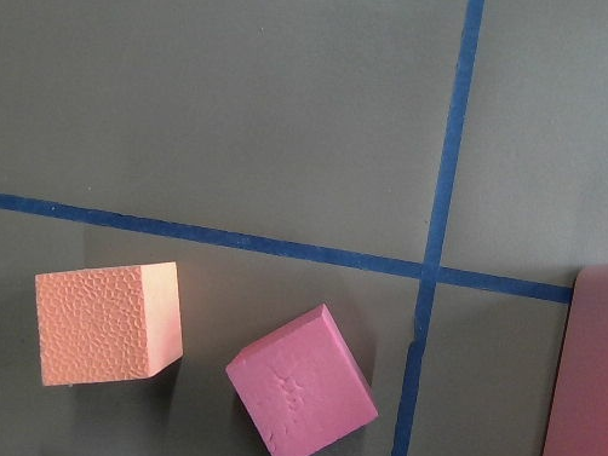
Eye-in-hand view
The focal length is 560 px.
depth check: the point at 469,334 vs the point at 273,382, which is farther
the point at 469,334
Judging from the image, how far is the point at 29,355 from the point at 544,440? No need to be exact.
33 centimeters
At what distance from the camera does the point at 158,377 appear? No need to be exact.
36 centimeters
